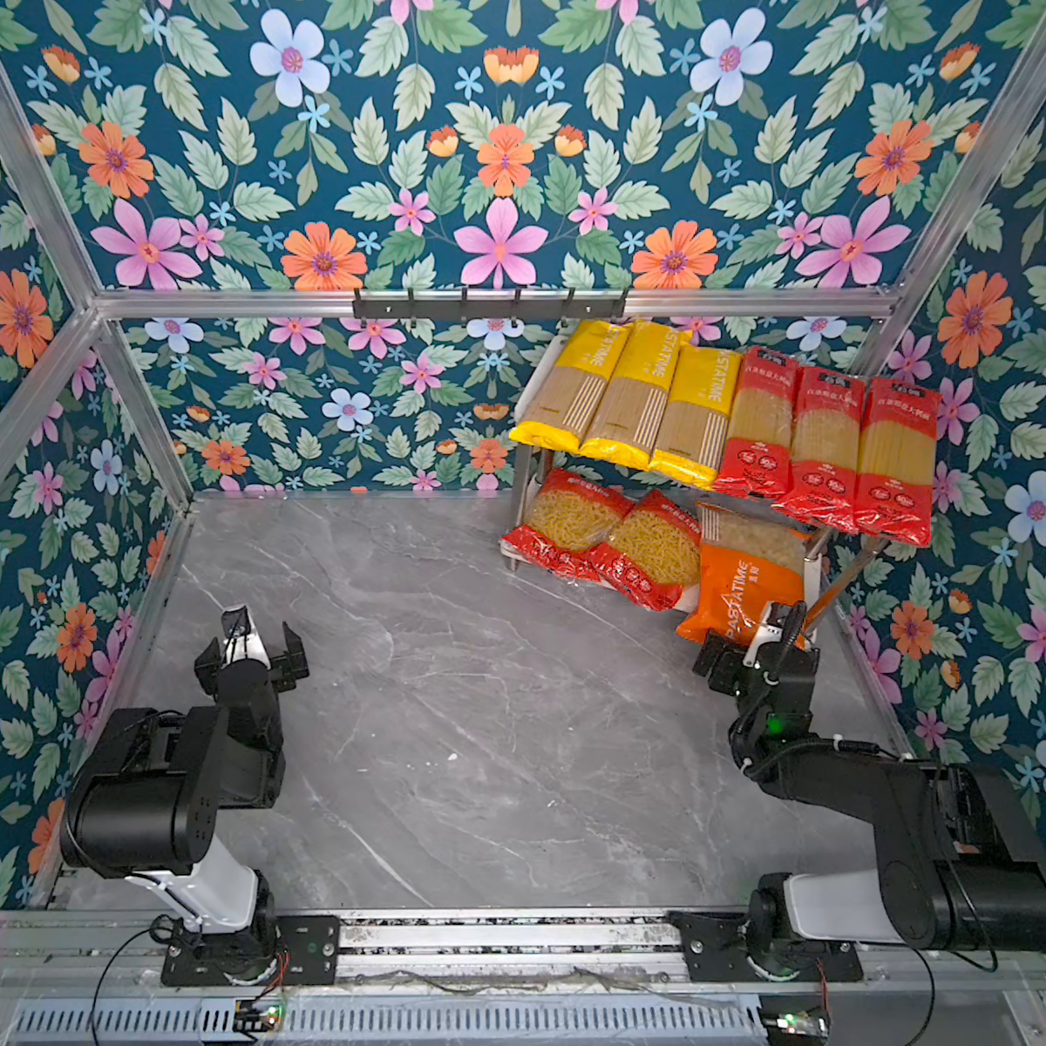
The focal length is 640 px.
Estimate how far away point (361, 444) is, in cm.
118.1
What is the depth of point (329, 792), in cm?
88.6
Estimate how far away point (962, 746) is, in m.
0.873
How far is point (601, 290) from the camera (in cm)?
96.1
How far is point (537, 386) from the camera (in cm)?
87.2
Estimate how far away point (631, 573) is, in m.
0.982
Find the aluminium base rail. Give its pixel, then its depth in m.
(25, 978), 0.744 m
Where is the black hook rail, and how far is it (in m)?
(462, 309), 0.940 m
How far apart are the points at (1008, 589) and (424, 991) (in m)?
0.859
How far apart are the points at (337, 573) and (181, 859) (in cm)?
68.3
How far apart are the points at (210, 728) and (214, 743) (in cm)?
1.8
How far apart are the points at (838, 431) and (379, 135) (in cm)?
67.2
